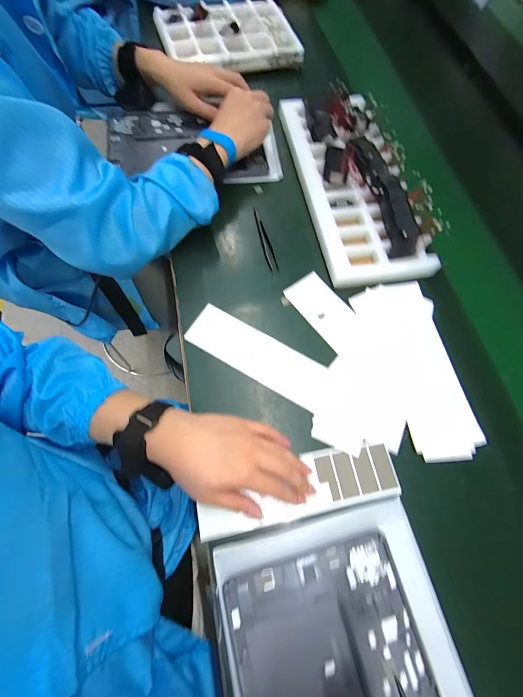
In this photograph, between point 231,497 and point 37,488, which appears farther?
point 231,497

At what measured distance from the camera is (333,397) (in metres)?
0.376

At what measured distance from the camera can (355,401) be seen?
37.4cm

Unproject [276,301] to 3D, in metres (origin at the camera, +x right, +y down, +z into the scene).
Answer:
(0.020, -0.063, 0.417)

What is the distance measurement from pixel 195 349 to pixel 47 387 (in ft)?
0.513

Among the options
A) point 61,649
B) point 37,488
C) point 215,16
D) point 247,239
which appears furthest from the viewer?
point 215,16

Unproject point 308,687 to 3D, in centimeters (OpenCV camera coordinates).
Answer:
(4.3, 30.9, 28.1)

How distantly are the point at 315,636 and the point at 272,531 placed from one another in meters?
0.094

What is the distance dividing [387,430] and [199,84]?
23.50 inches

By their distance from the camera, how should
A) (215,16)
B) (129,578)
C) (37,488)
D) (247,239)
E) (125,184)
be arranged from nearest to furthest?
(37,488)
(129,578)
(125,184)
(247,239)
(215,16)

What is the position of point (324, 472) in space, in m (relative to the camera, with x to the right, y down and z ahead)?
(0.070, 0.137, 0.341)

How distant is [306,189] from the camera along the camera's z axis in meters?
0.484

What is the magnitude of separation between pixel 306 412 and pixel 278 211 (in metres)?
0.313

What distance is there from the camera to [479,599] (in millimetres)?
325

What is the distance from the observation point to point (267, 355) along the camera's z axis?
0.511 meters

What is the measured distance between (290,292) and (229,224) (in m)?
0.150

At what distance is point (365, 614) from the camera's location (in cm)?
29.1

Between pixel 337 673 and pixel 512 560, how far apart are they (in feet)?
0.713

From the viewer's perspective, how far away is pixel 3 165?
0.903 feet

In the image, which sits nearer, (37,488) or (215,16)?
(37,488)

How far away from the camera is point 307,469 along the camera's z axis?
340 millimetres

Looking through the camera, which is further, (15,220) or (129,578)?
(15,220)

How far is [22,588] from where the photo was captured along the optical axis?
0.179 meters
